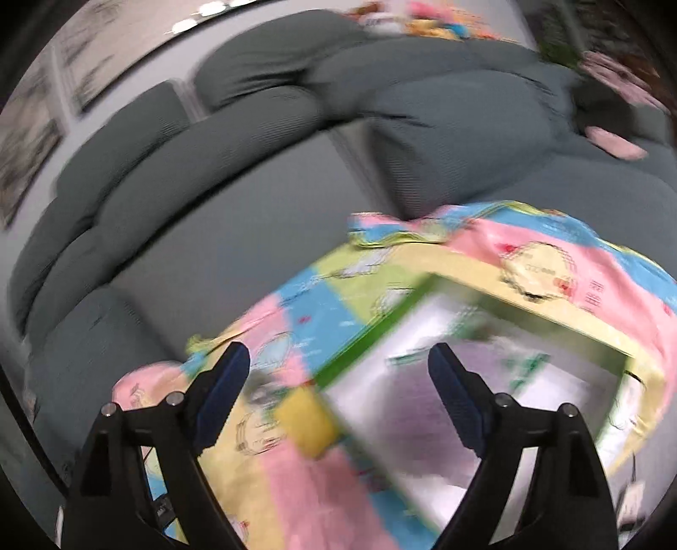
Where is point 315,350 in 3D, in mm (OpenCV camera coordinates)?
(-41, 123, 414)

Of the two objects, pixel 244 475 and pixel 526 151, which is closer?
pixel 244 475

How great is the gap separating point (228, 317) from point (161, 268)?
23.0 cm

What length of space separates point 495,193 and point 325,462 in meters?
0.663

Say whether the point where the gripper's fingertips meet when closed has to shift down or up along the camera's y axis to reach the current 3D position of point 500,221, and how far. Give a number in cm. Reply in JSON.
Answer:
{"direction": "up", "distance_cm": 14.3}

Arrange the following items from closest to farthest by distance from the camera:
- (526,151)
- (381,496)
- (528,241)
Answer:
(381,496) < (528,241) < (526,151)

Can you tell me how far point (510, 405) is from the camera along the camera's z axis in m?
0.061

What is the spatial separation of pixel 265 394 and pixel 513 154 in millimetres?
797

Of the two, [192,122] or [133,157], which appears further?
[192,122]

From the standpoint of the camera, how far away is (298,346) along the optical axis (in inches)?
17.34

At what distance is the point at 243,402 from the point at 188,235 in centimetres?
43.4

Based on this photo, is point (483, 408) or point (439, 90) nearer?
point (483, 408)

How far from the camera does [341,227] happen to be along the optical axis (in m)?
0.675

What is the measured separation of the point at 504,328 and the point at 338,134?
0.624 meters

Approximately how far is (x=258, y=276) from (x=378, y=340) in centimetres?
42.5

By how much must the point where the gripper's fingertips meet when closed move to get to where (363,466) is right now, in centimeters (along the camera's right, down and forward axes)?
(2.4, 16.7, 9.2)

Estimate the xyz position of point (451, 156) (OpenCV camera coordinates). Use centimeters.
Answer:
(25.3, -27.1, 51.0)

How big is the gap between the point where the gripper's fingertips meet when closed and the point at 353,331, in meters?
0.285

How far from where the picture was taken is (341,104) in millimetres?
575

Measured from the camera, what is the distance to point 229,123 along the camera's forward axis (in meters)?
0.519

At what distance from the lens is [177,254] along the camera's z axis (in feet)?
1.884

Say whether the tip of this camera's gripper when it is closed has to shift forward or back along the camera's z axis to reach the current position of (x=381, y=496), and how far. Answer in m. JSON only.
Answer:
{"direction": "forward", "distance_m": 0.054}

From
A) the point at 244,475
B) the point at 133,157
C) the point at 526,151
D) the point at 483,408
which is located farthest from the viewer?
the point at 526,151

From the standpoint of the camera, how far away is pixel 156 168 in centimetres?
49.0

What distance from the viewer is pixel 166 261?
0.569 metres

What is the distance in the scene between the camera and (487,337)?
0.226m

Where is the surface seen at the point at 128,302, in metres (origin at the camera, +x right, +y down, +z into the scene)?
(-0.559, 0.072, 0.511)
